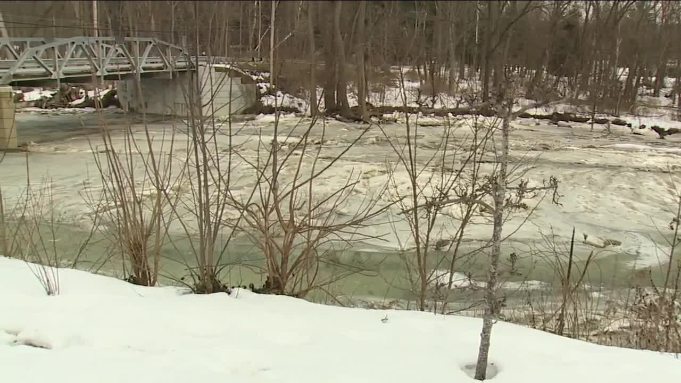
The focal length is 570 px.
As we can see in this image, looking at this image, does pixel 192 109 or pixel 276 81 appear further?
pixel 276 81

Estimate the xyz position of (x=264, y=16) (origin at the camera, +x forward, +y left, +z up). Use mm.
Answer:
(4281, 571, 1320)

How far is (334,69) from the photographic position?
21.5 ft

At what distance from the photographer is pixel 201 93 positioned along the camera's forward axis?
4.19 m

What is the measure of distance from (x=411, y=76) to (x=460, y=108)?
11.9 ft

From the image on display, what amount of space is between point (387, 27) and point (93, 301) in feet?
9.88

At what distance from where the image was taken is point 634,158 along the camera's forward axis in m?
15.4

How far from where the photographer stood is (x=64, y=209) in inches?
360

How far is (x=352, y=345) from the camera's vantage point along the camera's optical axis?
325 cm

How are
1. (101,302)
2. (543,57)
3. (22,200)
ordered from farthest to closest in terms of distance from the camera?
(22,200), (543,57), (101,302)

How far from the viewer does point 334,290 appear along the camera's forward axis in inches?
243

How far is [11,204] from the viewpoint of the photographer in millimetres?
8609

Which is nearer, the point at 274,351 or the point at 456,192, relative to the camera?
the point at 274,351

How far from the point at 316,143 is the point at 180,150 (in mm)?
3908

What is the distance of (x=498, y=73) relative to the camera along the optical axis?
271 cm

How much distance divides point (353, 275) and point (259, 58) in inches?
113

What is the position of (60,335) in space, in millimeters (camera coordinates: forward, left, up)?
(3195, 1571, -809)

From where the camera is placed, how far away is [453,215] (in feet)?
30.5

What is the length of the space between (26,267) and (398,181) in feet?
25.1

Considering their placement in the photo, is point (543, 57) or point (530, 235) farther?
point (530, 235)

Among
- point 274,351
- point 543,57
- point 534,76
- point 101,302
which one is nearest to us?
point 274,351

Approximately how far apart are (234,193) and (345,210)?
7.19ft

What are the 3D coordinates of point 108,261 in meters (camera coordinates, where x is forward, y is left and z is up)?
(5.96, 2.44, -0.73)
